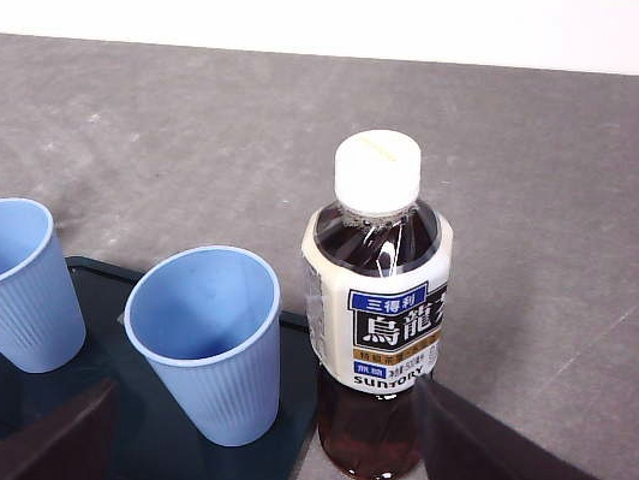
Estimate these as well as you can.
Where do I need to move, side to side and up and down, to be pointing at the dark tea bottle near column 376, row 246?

41 millimetres right / 6 millimetres up

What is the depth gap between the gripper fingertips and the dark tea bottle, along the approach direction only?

Approximately 87 millimetres

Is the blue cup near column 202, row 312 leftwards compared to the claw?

Yes

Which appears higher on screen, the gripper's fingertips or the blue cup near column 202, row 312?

The blue cup near column 202, row 312

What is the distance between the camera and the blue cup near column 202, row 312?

Approximately 339 millimetres

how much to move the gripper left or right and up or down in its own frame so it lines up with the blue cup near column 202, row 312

39 millimetres left / 78 millimetres down

